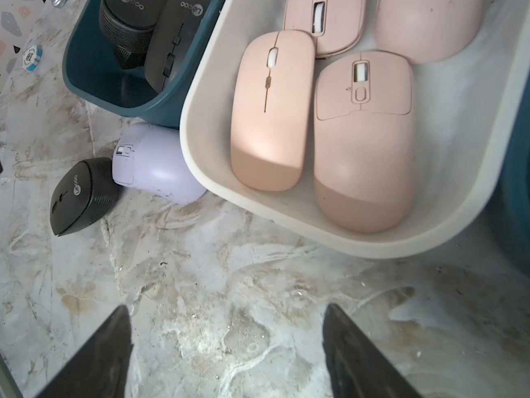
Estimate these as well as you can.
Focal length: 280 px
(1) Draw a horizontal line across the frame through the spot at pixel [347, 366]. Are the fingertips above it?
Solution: yes
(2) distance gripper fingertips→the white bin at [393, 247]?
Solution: ~7.3 centimeters
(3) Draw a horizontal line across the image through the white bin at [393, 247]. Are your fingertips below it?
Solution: yes
